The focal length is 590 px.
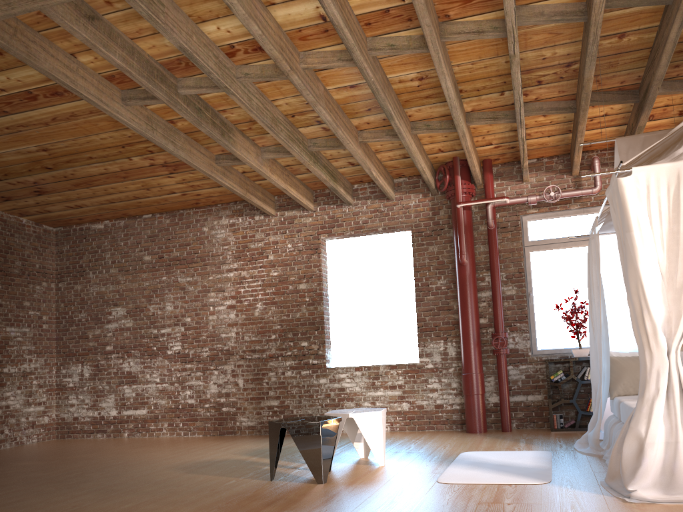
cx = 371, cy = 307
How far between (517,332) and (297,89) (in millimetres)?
3924

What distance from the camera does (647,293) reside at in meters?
3.70

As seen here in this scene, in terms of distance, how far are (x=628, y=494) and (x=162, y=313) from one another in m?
7.12

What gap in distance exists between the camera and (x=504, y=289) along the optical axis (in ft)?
24.4

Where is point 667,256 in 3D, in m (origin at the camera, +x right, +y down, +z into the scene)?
(1.90, -0.32, 3.78)

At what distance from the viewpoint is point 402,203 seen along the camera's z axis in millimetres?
7906

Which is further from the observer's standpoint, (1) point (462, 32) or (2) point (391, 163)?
(2) point (391, 163)

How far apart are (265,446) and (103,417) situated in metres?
3.42

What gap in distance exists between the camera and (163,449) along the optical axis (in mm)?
7250

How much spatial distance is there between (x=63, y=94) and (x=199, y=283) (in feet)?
12.0

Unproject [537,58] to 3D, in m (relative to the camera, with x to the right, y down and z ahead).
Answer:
(1.45, -2.18, 5.15)

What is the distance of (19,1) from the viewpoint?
3394 millimetres

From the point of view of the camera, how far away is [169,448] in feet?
24.1

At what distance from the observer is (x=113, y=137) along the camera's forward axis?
20.8ft

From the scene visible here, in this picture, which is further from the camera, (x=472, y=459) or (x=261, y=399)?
(x=261, y=399)

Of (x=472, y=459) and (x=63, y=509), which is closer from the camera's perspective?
(x=63, y=509)

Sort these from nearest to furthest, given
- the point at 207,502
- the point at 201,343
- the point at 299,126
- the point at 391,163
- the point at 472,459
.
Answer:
1. the point at 207,502
2. the point at 472,459
3. the point at 299,126
4. the point at 391,163
5. the point at 201,343

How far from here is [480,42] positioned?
4872mm

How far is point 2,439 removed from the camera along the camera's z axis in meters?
8.31

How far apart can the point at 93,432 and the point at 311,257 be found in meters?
4.38

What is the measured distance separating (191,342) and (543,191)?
534 centimetres

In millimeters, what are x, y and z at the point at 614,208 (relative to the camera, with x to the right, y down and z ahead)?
(1713, -694, 4141)

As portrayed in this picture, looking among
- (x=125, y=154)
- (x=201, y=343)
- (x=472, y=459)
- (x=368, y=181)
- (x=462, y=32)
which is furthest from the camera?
(x=201, y=343)
